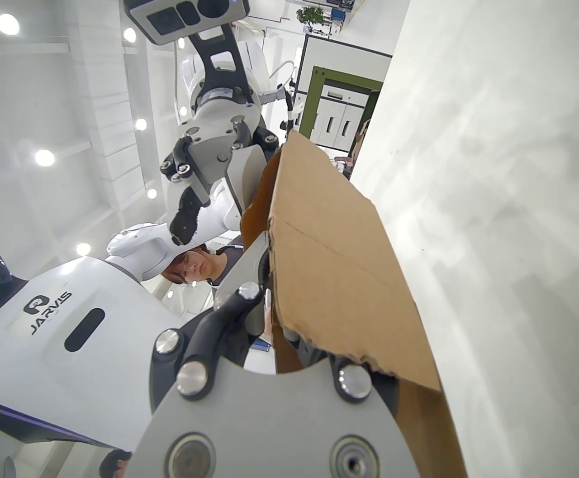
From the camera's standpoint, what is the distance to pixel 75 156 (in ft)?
12.326

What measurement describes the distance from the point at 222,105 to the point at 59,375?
40.5cm

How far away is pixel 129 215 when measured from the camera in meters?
4.954

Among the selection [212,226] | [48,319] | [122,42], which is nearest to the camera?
[48,319]

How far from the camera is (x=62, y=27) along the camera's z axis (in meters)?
2.924

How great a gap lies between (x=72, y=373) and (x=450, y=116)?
23.97 inches

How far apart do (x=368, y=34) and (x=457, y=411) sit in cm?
414.7

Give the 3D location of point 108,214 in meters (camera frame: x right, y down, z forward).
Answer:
(-3.622, -0.289, 4.395)

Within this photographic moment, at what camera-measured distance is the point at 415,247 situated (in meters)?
0.282

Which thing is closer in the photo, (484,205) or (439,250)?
(484,205)

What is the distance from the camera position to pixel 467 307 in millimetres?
187

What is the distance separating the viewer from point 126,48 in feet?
12.619

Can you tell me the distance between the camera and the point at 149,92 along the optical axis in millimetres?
4468

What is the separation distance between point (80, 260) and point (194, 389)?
0.517 meters

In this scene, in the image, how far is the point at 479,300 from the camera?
6.90 inches

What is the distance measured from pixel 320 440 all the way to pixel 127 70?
6060 mm

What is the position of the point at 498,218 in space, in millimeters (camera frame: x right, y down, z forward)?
(188, -8, 172)

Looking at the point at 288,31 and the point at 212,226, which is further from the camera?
the point at 288,31

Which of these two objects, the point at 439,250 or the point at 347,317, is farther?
the point at 439,250

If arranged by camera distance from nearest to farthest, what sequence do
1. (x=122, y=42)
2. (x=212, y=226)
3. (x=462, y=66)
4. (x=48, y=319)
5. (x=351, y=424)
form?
1. (x=351, y=424)
2. (x=462, y=66)
3. (x=48, y=319)
4. (x=212, y=226)
5. (x=122, y=42)

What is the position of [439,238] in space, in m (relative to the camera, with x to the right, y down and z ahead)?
(0.183, 0.012, 0.241)

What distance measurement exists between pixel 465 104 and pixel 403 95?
0.189 metres

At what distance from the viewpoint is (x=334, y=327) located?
0.070 meters
